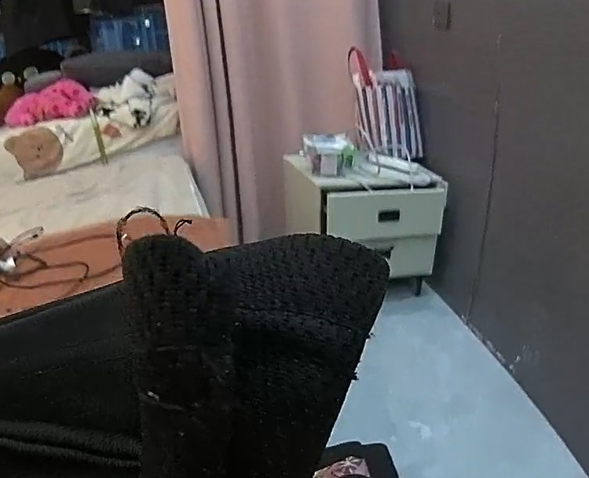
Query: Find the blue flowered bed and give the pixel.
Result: I don't see any blue flowered bed in this image.
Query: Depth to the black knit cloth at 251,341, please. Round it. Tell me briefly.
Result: The depth of the black knit cloth at 251,341 is 0.06 metres.
